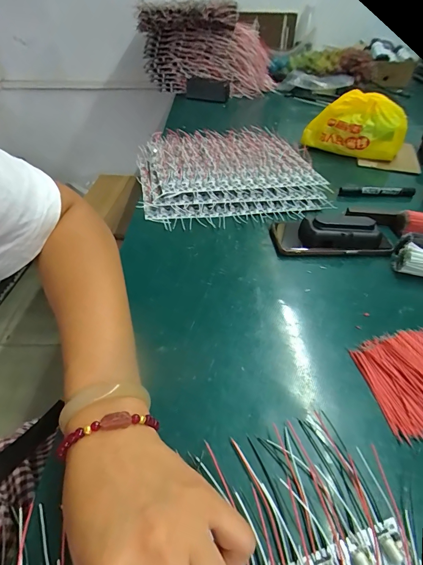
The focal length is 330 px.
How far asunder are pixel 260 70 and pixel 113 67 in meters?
0.507

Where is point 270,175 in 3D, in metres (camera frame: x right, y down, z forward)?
(0.103, -0.189, 0.574)

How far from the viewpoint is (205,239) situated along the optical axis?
1.542 feet

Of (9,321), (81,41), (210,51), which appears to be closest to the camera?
(210,51)

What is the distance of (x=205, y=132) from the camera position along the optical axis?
2.451 ft

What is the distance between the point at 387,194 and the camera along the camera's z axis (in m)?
0.573

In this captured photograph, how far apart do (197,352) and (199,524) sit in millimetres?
168

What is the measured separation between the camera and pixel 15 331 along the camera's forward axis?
1.224m

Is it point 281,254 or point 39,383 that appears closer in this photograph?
point 281,254

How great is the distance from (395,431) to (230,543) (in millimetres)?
174

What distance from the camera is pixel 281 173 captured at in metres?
0.577

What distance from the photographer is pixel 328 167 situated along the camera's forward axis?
0.704 meters

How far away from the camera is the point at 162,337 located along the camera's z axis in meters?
0.333

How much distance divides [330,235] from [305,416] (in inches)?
10.15

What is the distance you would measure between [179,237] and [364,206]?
346mm

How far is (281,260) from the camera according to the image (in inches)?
17.48

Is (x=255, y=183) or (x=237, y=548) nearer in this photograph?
(x=237, y=548)

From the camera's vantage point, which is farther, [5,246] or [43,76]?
[43,76]

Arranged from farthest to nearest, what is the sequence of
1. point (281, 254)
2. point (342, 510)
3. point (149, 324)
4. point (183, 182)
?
point (183, 182) → point (281, 254) → point (149, 324) → point (342, 510)

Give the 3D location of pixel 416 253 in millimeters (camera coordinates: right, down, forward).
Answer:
(256, -37, 408)

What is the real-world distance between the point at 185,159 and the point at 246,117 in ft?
1.524

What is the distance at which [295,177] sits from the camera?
0.567m

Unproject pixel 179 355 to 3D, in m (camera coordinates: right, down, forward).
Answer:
(-0.031, 0.072, 0.319)
